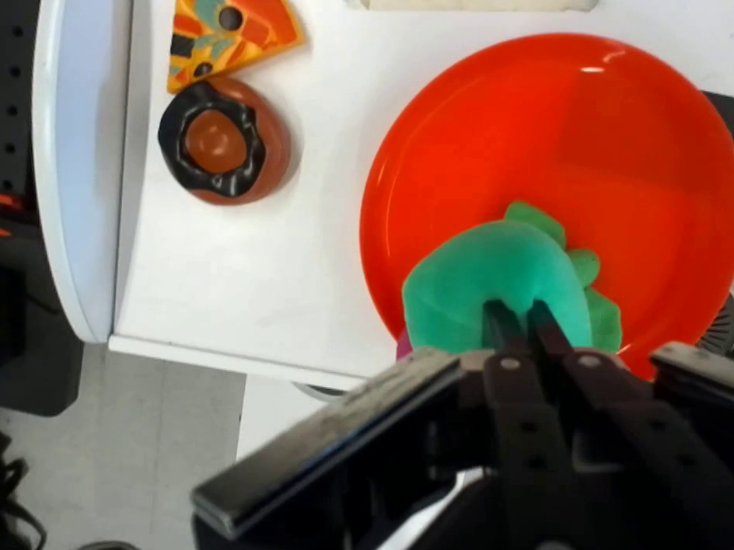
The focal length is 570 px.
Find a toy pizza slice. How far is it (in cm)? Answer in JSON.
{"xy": [232, 35], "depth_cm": 25.5}
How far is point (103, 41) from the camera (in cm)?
25.4
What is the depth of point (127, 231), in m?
0.296
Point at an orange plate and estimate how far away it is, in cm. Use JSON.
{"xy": [585, 125], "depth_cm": 27.5}
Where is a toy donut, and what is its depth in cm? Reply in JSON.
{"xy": [224, 144], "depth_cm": 26.0}
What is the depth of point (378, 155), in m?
0.266
